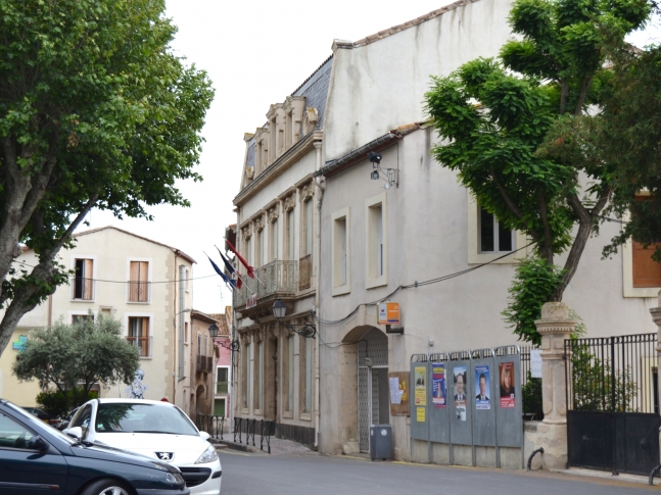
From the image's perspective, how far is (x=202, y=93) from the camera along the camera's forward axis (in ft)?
80.2

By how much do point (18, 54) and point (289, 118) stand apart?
1776 centimetres

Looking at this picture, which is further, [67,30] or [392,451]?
[392,451]

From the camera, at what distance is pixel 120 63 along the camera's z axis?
21.3 metres

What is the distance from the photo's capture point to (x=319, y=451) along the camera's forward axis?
101ft

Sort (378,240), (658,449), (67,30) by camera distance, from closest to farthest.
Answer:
(658,449)
(67,30)
(378,240)

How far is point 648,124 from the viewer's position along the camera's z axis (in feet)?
48.0

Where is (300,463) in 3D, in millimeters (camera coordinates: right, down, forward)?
(-647, 4731, 22557)

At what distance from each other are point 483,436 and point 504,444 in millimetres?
836

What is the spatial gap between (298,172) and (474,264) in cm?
1043

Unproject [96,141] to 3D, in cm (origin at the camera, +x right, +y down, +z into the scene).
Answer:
(-449, -204, 1989)

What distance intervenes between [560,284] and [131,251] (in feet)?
139

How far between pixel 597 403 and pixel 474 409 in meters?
3.29

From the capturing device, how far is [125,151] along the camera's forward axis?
74.8ft

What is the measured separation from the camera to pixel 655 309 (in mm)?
16297

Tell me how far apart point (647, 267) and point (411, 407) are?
7.19 m

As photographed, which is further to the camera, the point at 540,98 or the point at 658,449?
the point at 540,98

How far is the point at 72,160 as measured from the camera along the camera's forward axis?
71.5 feet

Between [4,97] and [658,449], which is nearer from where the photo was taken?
[658,449]

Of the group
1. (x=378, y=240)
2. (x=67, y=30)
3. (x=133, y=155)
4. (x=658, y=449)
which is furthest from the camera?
(x=378, y=240)

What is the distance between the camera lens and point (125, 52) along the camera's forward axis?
69.4 feet

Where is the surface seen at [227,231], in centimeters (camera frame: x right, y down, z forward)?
(-484, -77, 4853)

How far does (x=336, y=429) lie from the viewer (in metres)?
29.8
